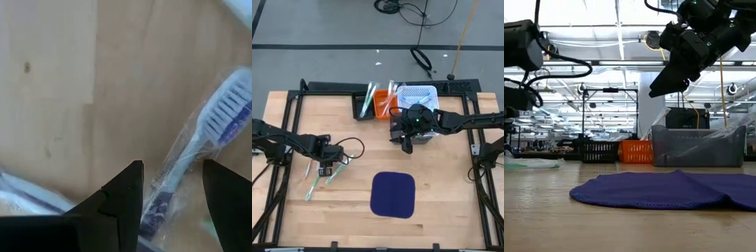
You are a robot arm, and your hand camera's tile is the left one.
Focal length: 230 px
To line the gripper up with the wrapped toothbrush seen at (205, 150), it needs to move 0.015 metres to the right.
